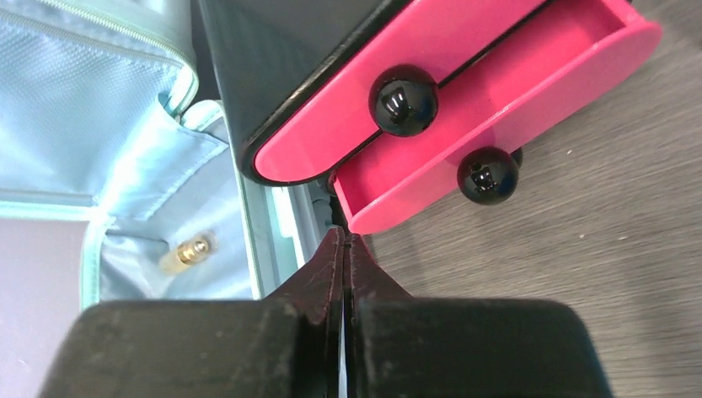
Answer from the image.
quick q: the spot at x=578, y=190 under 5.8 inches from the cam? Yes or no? no
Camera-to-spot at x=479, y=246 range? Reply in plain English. It's roughly 11.1 inches from the lens.
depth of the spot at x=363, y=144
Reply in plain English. Maybe 8.0 inches.
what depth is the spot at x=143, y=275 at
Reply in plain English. About 22.4 inches from the camera.
